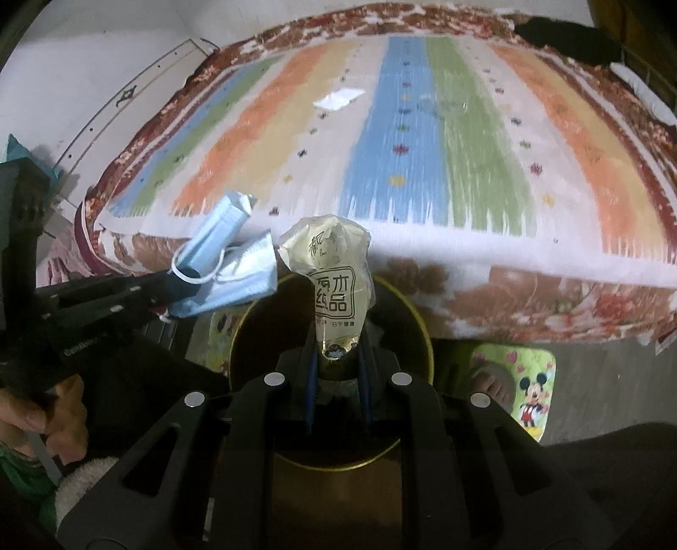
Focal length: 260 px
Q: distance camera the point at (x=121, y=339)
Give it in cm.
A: 8.8 centimetres
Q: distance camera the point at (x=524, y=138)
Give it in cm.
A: 27.6 centimetres
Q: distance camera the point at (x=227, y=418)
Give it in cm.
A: 6.3 centimetres
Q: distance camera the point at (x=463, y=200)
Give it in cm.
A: 25.2 centimetres
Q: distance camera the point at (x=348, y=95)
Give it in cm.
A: 42.4 centimetres
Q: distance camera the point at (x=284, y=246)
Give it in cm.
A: 12.9 centimetres
